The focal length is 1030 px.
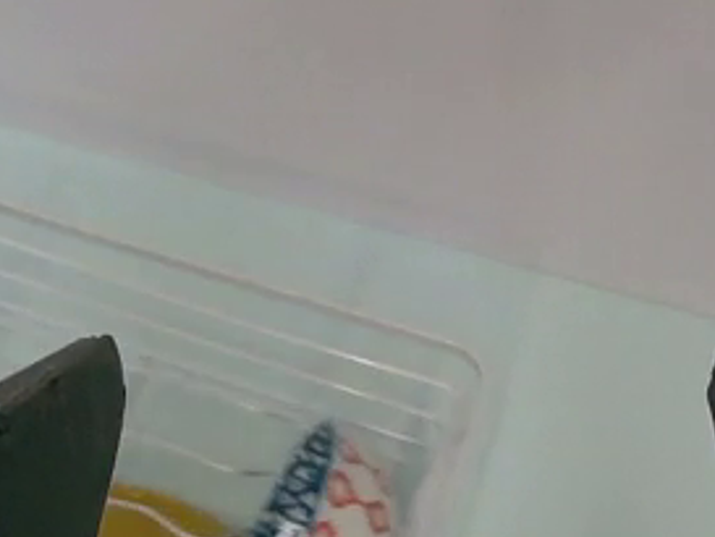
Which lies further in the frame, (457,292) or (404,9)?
(457,292)

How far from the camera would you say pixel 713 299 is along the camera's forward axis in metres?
0.57

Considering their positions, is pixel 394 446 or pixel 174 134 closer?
pixel 394 446

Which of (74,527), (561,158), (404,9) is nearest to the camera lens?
(74,527)

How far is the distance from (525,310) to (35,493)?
475mm

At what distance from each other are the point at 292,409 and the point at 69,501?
413 mm

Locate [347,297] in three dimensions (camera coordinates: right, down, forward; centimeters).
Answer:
(-0.5, 1.6, 57.9)

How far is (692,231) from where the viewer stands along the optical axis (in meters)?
0.53

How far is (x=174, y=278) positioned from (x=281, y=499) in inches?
7.79

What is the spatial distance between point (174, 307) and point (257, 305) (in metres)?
0.05

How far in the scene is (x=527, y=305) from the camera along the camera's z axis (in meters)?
0.58

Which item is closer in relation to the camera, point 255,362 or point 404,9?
point 404,9

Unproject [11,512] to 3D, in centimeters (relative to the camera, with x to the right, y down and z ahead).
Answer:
(-3.8, 2.7, 11.6)

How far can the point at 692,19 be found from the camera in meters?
0.41

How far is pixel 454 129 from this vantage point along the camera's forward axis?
51.5cm

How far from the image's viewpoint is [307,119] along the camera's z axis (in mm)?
546

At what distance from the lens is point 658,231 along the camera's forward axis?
1.755 ft

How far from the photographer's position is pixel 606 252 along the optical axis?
56.5 cm

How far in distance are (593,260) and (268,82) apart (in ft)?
0.68

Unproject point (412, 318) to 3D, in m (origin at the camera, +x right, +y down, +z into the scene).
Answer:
(0.031, 0.028, 0.573)

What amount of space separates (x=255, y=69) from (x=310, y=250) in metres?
0.12

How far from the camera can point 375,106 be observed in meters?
0.52

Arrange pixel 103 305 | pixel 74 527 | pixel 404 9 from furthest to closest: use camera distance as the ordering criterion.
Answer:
pixel 103 305 → pixel 404 9 → pixel 74 527
